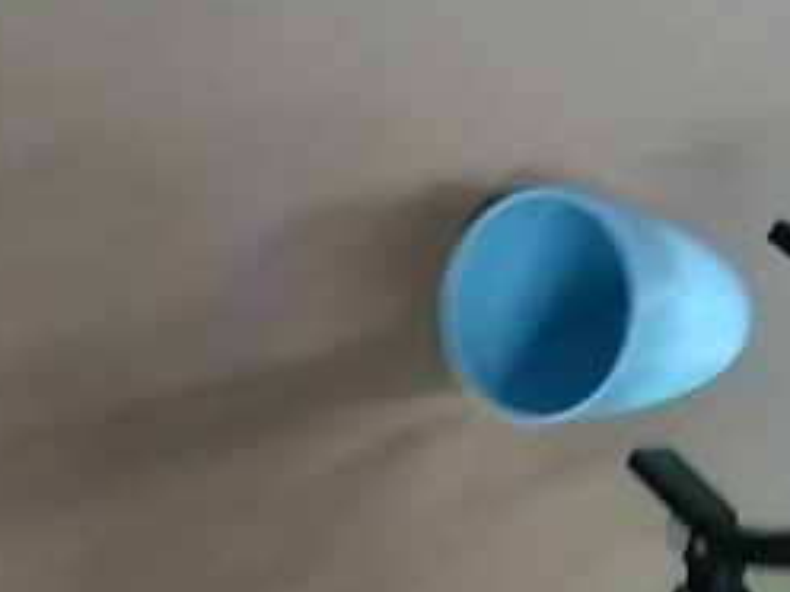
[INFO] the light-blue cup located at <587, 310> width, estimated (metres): 0.073
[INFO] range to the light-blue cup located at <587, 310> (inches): 17.3
